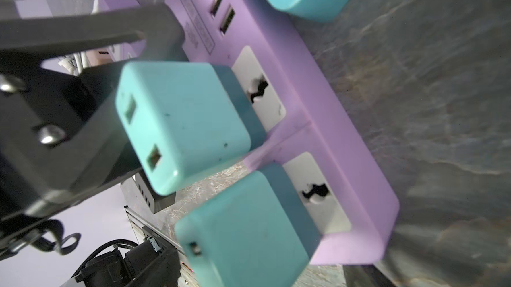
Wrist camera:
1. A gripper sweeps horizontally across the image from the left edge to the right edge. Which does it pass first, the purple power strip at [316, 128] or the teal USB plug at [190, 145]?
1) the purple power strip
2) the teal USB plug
2
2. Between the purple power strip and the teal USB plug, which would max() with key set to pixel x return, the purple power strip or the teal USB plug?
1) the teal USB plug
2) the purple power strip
2
